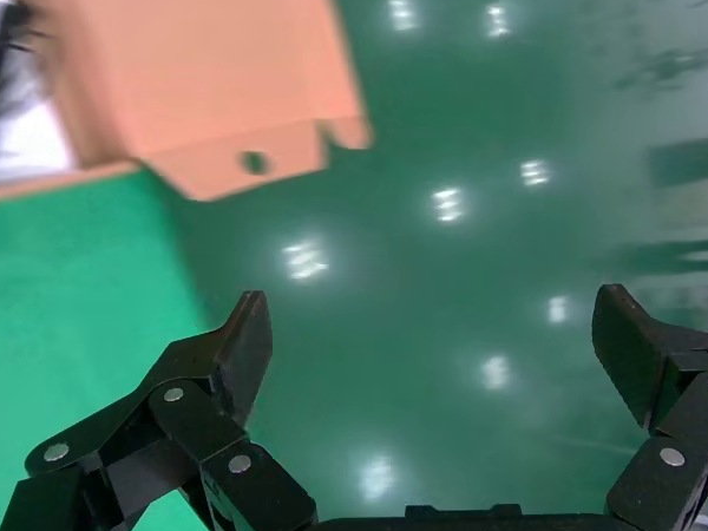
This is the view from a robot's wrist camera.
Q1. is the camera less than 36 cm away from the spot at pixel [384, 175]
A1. No.

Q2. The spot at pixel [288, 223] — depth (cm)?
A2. 54.7 cm.

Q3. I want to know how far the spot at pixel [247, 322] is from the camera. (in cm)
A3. 13.1 cm.

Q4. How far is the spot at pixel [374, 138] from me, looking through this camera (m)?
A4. 0.634 m.

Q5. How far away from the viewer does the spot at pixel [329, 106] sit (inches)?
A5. 19.6 in.

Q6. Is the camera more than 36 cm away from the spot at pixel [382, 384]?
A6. Yes.

